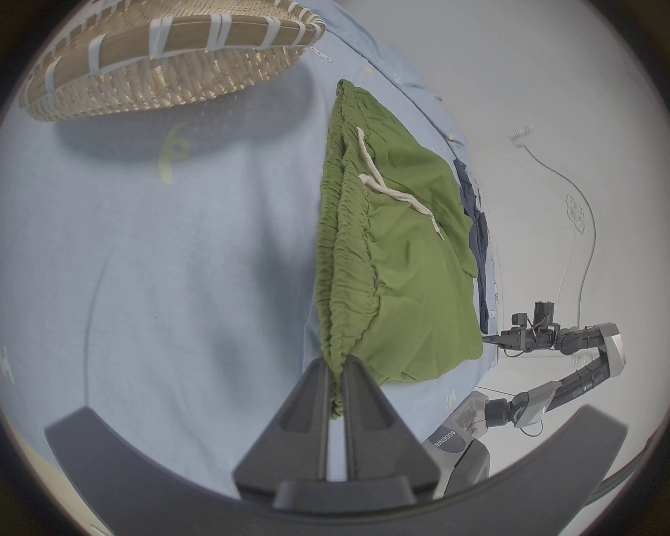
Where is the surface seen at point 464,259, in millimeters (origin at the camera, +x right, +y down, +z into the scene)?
(279, -18, 339)

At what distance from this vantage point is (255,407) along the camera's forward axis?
0.091 m

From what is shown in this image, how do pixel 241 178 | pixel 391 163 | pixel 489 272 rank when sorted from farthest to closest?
pixel 489 272 > pixel 391 163 > pixel 241 178

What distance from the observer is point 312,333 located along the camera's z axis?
0.125 meters

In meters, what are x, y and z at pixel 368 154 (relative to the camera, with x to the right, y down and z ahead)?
(0.033, -0.113, 0.161)

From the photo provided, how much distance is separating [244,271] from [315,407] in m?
0.085

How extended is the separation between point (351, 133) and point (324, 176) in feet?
0.220

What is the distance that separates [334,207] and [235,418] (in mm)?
159

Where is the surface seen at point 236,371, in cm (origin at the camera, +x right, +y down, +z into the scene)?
(-5.9, 6.2, 9.1)

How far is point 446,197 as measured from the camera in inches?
9.80

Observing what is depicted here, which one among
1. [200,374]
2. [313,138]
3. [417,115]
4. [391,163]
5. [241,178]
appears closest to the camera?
[200,374]

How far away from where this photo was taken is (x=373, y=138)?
173 millimetres

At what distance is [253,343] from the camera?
10.1 centimetres

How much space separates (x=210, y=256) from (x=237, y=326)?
0.045m

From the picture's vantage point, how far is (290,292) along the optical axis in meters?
0.123

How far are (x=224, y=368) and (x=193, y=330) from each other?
0.028 m

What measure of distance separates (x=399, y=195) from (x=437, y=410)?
350 millimetres

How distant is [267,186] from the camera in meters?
0.122

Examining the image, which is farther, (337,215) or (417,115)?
(417,115)

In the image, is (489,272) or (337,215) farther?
(489,272)

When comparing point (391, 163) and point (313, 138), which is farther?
point (391, 163)

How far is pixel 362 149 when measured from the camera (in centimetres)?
16.0

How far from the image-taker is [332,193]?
0.454 feet
